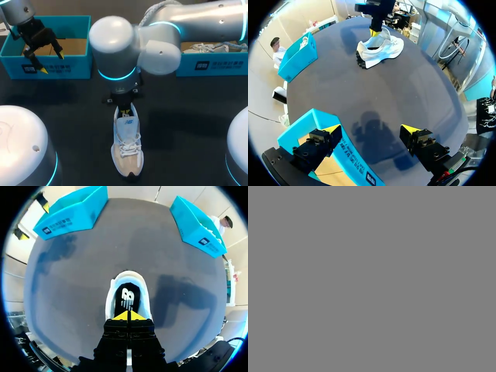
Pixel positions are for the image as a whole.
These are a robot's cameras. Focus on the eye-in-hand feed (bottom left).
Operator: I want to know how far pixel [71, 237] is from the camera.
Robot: 24.9 cm
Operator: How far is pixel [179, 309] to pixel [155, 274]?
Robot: 15.8 cm
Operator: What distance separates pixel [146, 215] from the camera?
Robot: 29.6 cm
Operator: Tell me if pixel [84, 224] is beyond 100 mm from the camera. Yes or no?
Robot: yes
